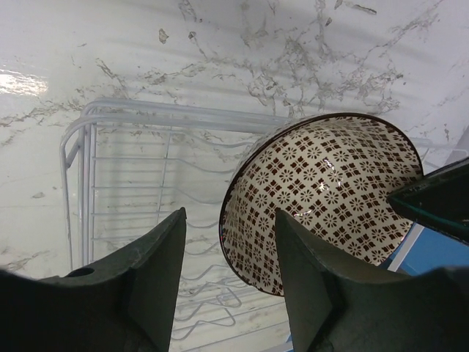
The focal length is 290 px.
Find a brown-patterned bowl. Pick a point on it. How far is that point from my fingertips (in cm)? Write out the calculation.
Where the fingertips would meet: pixel (229, 216), depth ≈ 14.9 cm
Brown-patterned bowl: pixel (327, 169), depth ≈ 19.5 cm
Forward = object depth - fingertip depth = 19.5 - 14.9 = 4.6 cm
Right of the fingertips ≈ 6.6 cm
Down from the fingertips ≈ -2.6 cm
Total distance = √(forward² + right² + down²) = √(4.6² + 6.6² + (-2.6)²) = 8.5 cm
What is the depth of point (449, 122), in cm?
48.5
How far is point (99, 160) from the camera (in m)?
0.27
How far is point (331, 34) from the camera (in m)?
0.30
